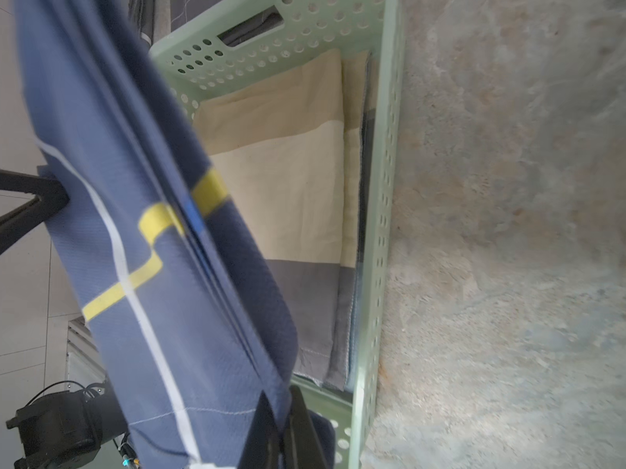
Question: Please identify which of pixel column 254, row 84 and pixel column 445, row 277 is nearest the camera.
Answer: Of the two, pixel column 254, row 84 and pixel column 445, row 277, the one nearest the camera is pixel column 445, row 277.

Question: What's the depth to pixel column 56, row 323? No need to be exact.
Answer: In camera coordinates, pixel column 56, row 323 has a depth of 53 cm.

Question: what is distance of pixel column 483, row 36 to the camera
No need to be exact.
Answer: Along the camera's viewing axis, pixel column 483, row 36 is 22 cm out.

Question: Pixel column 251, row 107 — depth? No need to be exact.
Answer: By my estimate, pixel column 251, row 107 is 29 cm from the camera.

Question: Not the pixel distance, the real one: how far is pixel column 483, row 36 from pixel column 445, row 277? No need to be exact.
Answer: Taking depth into account, pixel column 483, row 36 and pixel column 445, row 277 are 17 cm apart.

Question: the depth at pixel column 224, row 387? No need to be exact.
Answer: The camera is separated from pixel column 224, row 387 by 12 cm.

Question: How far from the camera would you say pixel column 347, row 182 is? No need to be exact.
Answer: In this image, the depth of pixel column 347, row 182 is roughly 24 cm.

